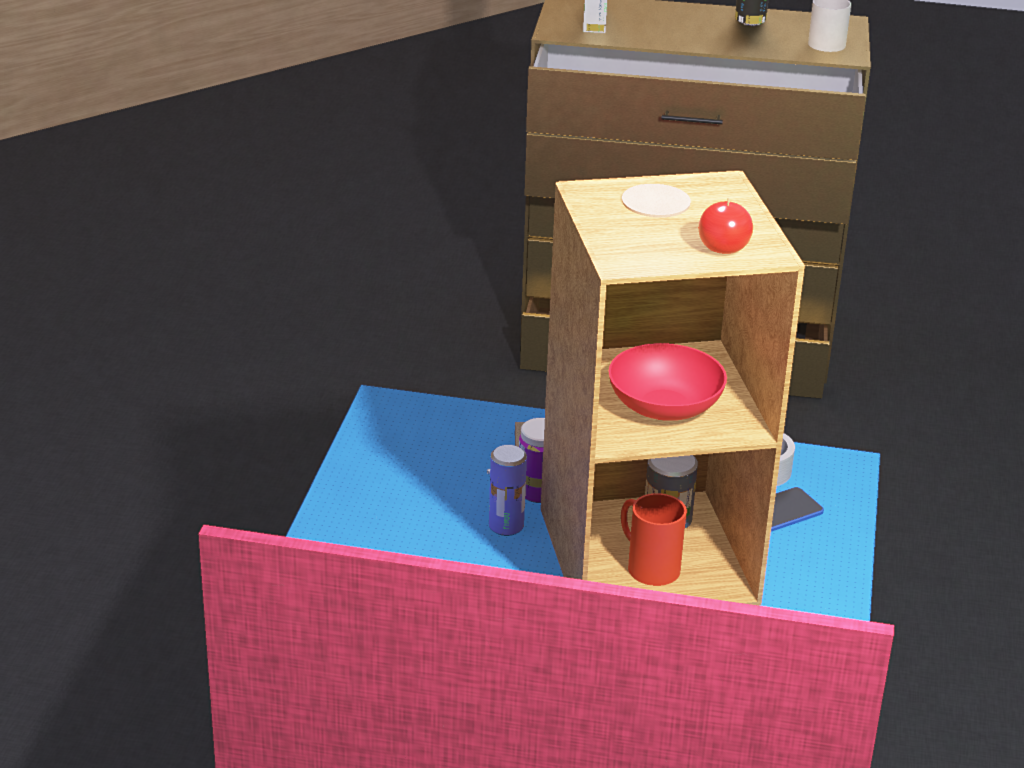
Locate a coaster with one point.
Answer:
(656, 200)

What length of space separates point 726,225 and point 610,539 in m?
0.621

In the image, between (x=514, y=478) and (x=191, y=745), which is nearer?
(x=514, y=478)

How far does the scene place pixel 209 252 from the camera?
207.34 inches

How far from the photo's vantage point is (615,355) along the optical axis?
2.767 meters

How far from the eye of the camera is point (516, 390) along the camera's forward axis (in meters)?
4.717

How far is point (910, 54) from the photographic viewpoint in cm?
661.3

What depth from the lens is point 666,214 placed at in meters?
2.542

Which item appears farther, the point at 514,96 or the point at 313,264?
the point at 514,96

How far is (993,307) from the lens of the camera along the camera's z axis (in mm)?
5136

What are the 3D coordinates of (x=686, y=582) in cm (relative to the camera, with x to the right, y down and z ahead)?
(25.2, 28.7, 276.5)

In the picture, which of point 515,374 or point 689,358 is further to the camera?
point 515,374

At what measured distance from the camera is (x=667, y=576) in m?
2.752

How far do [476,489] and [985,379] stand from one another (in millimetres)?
2255

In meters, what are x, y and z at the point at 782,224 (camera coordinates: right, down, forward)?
(0.645, -0.380, 4.557)

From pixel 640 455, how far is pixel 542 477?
0.354 metres

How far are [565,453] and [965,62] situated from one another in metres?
4.316

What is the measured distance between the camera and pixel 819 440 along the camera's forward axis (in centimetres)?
456.9

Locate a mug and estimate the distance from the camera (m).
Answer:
(655, 538), 2.711 m
